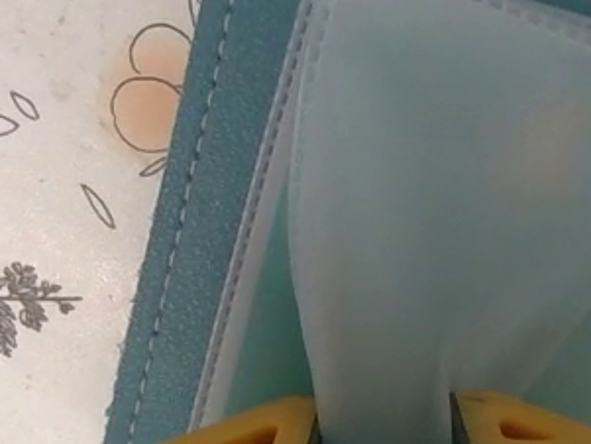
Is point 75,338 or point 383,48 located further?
point 75,338

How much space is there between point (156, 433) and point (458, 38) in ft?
0.21

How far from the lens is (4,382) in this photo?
0.11m

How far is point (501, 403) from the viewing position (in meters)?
0.09

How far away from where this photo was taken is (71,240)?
106 millimetres

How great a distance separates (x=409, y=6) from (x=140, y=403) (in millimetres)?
62

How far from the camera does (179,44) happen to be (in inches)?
3.82

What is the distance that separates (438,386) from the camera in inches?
3.69

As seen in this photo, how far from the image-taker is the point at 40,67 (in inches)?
3.95

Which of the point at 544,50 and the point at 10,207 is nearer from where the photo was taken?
the point at 544,50

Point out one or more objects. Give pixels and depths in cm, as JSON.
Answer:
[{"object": "card holder", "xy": [193, 195], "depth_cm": 9.8}, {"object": "translucent inner sleeve", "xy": [480, 195], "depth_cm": 9.0}]

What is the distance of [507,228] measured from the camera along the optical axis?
0.295 ft

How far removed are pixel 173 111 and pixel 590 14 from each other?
0.172 ft

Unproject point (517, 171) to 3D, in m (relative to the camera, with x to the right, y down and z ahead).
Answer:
(0.026, -0.006, 0.088)

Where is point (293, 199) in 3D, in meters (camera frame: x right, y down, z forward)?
(0.000, -0.003, 0.093)

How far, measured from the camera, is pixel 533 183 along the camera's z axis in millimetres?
88
